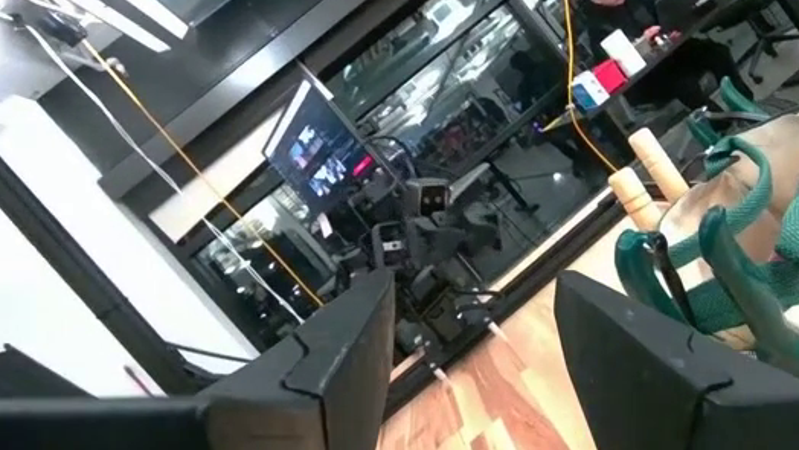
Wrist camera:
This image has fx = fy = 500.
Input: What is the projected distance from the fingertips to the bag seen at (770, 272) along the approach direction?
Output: About 0.10m.
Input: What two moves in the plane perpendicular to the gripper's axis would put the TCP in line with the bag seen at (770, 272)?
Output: 0.14m to the right and 0.05m down.
